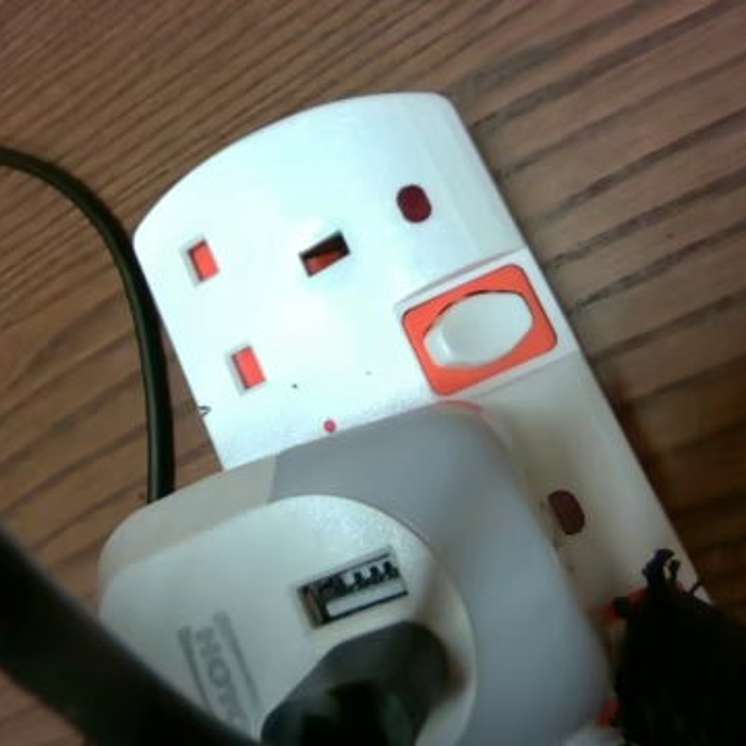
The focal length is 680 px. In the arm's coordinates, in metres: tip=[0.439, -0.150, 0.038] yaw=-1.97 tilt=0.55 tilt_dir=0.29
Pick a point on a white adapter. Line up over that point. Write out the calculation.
White adapter: pixel (355, 541)
Where the gripper would land: (305, 616)
Error right in the image ≈ 0.010 m
Error up in the image ≈ 0.014 m
Image right, in the arm's axes = (cos(yaw), sin(yaw)) = (cos(-1.97), sin(-1.97)) = (-0.389, -0.921)
Image up, in the arm's axes = (-sin(yaw), cos(yaw)) = (0.921, -0.389)
Move = error right × image right + error up × image up = 0.010 × (-0.389, -0.921) + 0.014 × (0.921, -0.389) = (0.009, -0.015) m
New position = tip + move = (0.439, -0.150) + (0.009, -0.015) = (0.448, -0.165) m
Length of the move = √(0.009² + (-0.015)²) = 0.017 m
Lined up before moving (within 0.02 m)? 0.017 < 0.02, so yes
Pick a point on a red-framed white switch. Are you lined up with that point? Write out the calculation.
Red-framed white switch: pixel (481, 338)
Where the gripper would land: (305, 616)
Error right in the image ≈ 0.020 m
Error up in the image ≈ 0.039 m
Image right, in the arm's axes = (cos(yaw), sin(yaw)) = (cos(-1.97), sin(-1.97)) = (-0.389, -0.921)
Image up, in the arm's axes = (-sin(yaw), cos(yaw)) = (0.921, -0.389)
Move = error right × image right + error up × image up = 0.020 × (-0.389, -0.921) + 0.039 × (0.921, -0.389) = (0.028, -0.034) m
New position = tip + move = (0.439, -0.150) + (0.028, -0.034) = (0.467, -0.184) m
Length of the move = √(0.028² + (-0.034)²) = 0.044 m
Lined up (within 0.02 m)? 0.044 ≥ 0.02, so no
